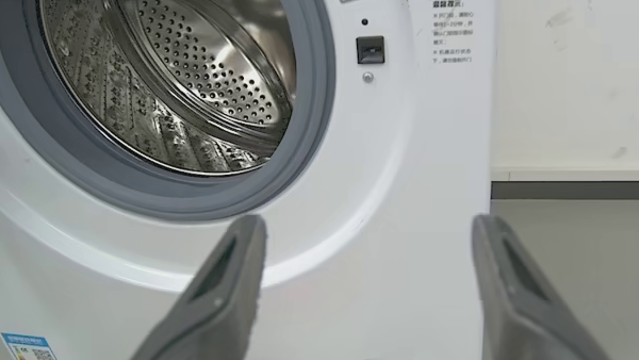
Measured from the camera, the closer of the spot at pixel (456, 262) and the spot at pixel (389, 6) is the spot at pixel (389, 6).
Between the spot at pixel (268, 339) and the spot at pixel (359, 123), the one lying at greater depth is the spot at pixel (268, 339).
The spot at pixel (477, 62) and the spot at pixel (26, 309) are 602 mm apart.
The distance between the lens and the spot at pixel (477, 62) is 394 mm.
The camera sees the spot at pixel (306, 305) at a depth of 557 mm.
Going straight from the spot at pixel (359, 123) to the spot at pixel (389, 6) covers 101 mm.
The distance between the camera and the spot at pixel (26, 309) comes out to 664 mm.
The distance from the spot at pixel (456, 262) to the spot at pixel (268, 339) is 235 mm.
